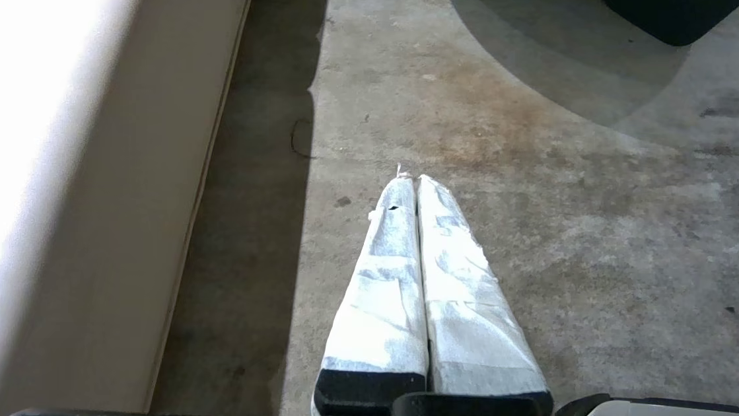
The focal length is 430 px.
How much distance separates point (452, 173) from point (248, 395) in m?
0.52

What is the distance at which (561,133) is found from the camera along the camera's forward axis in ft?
2.81

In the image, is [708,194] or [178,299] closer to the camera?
[178,299]

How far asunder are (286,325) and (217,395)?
5.54 inches

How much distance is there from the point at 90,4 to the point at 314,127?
497 mm

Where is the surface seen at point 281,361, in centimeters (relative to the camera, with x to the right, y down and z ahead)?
(-13.8, 24.0, 66.4)

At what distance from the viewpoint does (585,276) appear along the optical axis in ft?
2.40

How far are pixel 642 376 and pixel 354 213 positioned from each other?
53.7 centimetres

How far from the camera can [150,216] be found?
1.487 ft

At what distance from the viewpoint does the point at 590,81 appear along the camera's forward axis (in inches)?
36.05

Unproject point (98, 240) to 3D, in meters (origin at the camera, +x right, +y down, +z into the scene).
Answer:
(-0.229, 0.028, 0.362)

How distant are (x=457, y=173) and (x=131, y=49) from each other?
1.895 feet

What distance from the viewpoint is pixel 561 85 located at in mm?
910

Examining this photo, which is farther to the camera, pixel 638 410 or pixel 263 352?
pixel 263 352

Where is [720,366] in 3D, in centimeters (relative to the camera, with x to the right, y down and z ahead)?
(55.7, 25.2, 66.7)

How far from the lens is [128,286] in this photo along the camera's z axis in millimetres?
415

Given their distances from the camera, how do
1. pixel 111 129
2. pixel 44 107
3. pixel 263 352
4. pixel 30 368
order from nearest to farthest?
pixel 30 368 → pixel 44 107 → pixel 111 129 → pixel 263 352

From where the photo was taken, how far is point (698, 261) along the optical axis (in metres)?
0.74

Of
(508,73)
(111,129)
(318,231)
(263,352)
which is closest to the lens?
(111,129)

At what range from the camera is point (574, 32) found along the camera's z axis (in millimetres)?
978

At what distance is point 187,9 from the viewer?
0.52 meters

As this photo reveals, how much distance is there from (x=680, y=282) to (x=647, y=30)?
0.61 metres

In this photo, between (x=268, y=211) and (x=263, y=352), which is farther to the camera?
(x=268, y=211)
